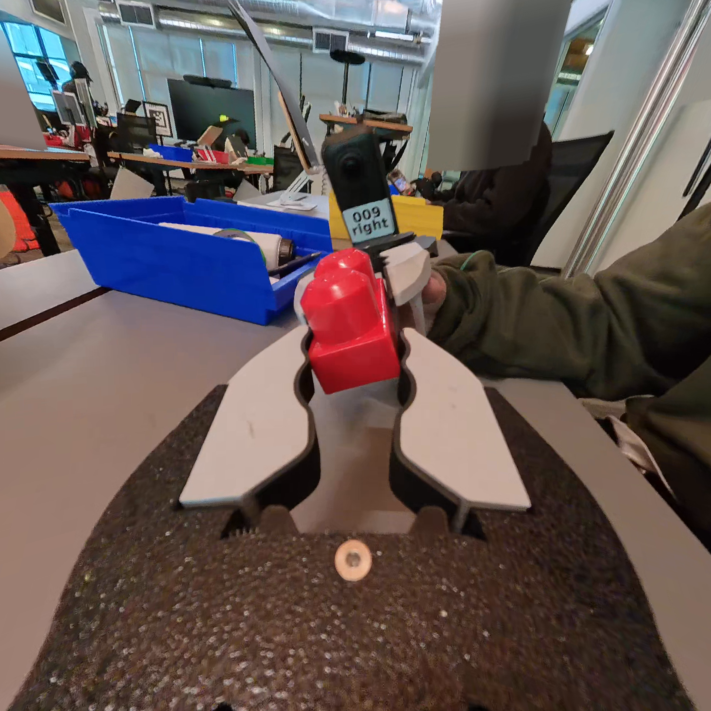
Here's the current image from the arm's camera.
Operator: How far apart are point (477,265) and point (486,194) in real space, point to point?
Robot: 73.6cm.
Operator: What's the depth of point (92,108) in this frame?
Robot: 235.9cm.
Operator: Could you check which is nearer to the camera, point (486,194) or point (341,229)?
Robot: Point (341,229).
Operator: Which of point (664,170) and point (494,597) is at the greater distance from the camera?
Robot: Point (664,170).
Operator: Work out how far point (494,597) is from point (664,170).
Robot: 419.2cm.
